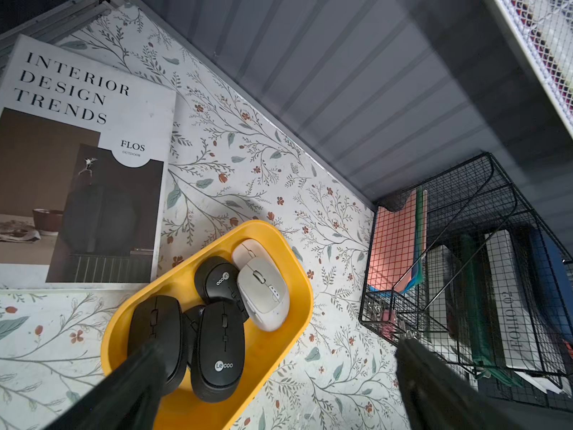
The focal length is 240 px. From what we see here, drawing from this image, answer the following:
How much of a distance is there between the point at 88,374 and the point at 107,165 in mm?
218

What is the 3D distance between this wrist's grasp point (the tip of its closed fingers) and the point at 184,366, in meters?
0.23

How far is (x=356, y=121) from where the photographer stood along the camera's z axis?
513mm

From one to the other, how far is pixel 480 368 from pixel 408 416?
1.908 ft

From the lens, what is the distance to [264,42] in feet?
1.47

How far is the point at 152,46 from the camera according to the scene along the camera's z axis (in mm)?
410

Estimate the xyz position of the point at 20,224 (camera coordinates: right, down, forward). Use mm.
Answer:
(-261, 9, 226)

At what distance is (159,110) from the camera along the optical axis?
337 millimetres

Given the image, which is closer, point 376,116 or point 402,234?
point 376,116

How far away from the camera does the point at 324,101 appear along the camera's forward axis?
1.638 feet

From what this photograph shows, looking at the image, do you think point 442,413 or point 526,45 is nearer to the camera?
point 442,413

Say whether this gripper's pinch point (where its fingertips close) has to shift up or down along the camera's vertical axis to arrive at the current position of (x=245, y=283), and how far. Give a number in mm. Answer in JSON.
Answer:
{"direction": "down", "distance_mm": 35}

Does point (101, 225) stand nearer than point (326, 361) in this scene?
Yes

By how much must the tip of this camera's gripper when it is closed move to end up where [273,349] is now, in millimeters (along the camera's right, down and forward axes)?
(-16, 122, 233)

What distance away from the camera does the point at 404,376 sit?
0.09 metres

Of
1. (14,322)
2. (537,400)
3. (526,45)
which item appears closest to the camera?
(14,322)

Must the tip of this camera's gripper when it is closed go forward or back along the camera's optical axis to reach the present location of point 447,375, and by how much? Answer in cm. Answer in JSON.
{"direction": "back", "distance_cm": 2.1}

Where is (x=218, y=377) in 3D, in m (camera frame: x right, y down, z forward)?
(-0.073, 0.164, 0.258)

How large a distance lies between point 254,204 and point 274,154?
0.399ft

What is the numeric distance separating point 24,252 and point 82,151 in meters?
0.12

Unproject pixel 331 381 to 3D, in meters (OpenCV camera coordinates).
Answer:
(0.076, 0.265, 0.414)

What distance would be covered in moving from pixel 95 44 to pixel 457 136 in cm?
63.8

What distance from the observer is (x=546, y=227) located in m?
0.56

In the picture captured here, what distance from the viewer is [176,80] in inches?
16.43

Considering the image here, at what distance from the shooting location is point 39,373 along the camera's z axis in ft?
0.76

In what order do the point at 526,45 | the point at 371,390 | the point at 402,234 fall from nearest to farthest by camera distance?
the point at 526,45 → the point at 371,390 → the point at 402,234

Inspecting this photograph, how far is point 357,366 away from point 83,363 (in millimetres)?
421
